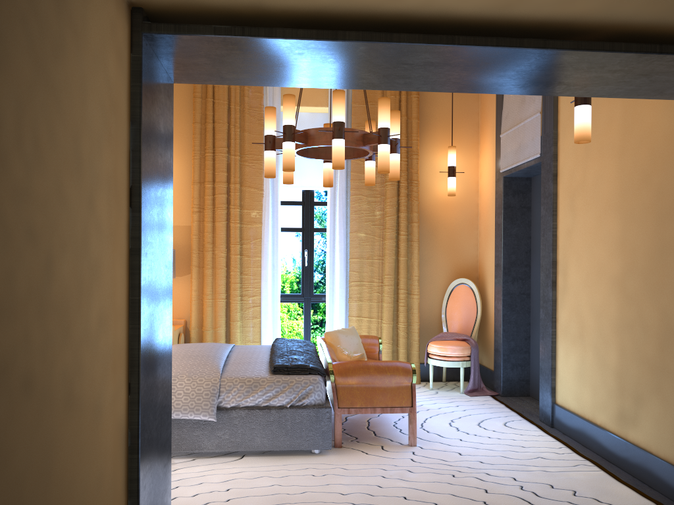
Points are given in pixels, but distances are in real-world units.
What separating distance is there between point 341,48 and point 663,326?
2473mm

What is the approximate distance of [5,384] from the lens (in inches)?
45.2

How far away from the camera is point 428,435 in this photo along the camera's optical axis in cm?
438

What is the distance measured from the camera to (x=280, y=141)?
443 centimetres

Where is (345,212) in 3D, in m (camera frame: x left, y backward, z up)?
(-0.10, -6.25, 0.57)

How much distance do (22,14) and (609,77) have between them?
226 cm

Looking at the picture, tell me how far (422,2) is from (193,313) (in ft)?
15.2

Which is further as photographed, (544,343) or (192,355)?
(544,343)

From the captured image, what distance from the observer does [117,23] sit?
6.20 ft

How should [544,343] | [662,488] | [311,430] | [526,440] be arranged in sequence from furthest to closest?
[544,343] > [526,440] > [311,430] > [662,488]

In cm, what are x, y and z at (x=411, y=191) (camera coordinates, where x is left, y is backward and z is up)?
(-80, -628, 79)

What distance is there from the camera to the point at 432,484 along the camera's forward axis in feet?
11.2

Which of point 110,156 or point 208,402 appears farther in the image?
point 208,402

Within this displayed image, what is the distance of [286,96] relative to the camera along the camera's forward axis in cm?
407

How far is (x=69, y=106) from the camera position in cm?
147

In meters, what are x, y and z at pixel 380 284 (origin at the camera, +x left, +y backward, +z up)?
(-0.47, -6.29, -0.21)

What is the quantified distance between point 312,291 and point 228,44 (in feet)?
15.1

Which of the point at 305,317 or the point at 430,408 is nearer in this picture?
the point at 430,408

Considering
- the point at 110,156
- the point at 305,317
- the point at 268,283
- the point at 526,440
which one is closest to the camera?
the point at 110,156

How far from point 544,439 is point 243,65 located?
11.3 feet

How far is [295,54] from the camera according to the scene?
2.25 m

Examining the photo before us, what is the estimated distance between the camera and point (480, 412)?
16.6 feet

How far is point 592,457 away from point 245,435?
2335 mm
